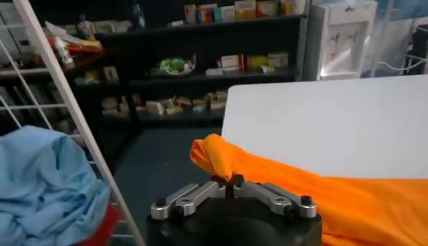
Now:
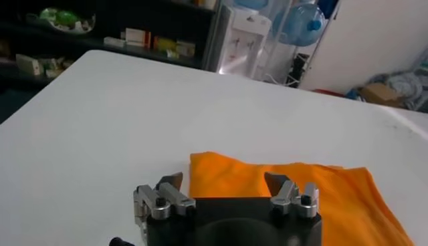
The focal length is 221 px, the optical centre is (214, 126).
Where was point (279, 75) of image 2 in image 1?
[394, 58]
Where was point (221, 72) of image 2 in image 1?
[322, 74]
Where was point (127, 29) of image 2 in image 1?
[222, 58]
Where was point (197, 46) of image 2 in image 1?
[290, 54]
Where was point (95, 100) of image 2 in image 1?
[263, 131]
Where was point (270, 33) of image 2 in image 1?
[377, 15]
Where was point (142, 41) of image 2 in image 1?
[237, 65]
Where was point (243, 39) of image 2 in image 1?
[343, 33]
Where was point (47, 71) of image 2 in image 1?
[167, 109]
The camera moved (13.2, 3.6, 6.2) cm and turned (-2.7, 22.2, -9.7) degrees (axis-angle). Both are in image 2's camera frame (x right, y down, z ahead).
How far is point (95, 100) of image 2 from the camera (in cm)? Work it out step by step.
Match in image 1: (263, 131)
Lens distortion: small
Corrected for the turn = (263, 131) rotated by (2.7, -22.2, 9.7) degrees = (176, 121)
Parallax in x = 176 - 95 = 81 px
Pixels from centre = 176 - 214 = -38 px
Depth = (focal length × move right - pixels from centre × move ahead) / parallax = (221 × 13.2 - (-38) × 6.2) / 81 = (2917.2 - (-235.6)) / 81 = 3152.8 / 81 = 38.9 cm
